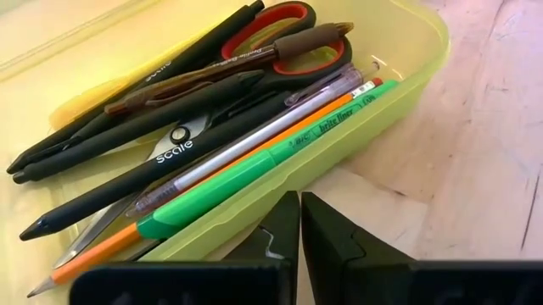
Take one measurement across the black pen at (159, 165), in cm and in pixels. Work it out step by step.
True size ≈ 13.8 cm
Opposite edges: (20, 238), (284, 101)
Size in pixels = √((284 − 20)² + (238 − 101)²) = 297 px
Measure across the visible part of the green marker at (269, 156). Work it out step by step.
True size ≈ 13.3 cm
Opposite edges: (142, 236), (391, 80)
Size in pixels = √((391 − 142)² + (236 − 80)²) = 294 px
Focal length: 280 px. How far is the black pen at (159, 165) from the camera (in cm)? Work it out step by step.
Distance = focal length × true size ÷ size in pixels = 280 × 13.8 ÷ 297 = 13.0 cm
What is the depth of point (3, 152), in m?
0.169
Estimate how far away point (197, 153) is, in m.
0.128
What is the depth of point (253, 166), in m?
0.115
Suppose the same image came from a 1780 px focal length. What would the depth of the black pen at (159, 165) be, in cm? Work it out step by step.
Distance = focal length × true size ÷ size in pixels = 1780 × 13.8 ÷ 297 = 82.7 cm
